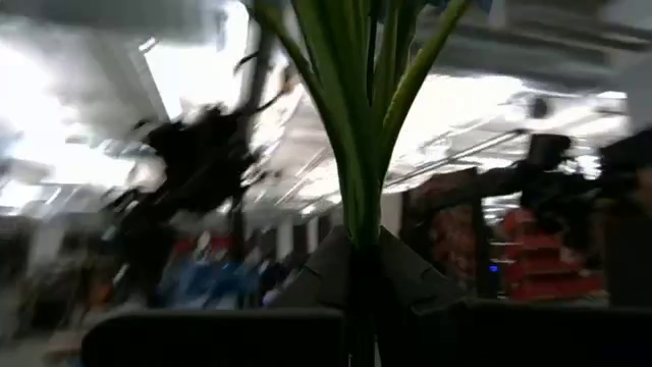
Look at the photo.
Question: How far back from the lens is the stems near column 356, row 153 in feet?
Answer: Approximately 0.3 ft.

